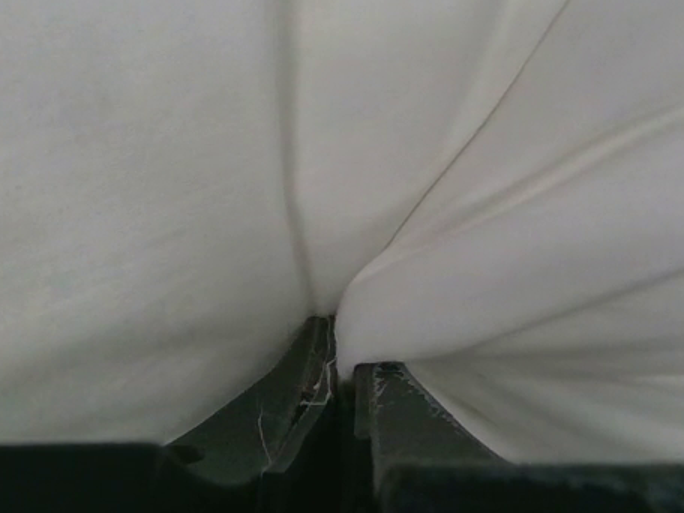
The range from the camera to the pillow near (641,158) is 5in.
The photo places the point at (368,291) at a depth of 5in.
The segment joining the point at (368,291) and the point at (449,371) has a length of 1in.
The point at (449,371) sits 6in from the camera.
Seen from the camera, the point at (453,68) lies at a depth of 5in.
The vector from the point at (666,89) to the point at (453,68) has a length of 2in.
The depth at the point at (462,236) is 5in.
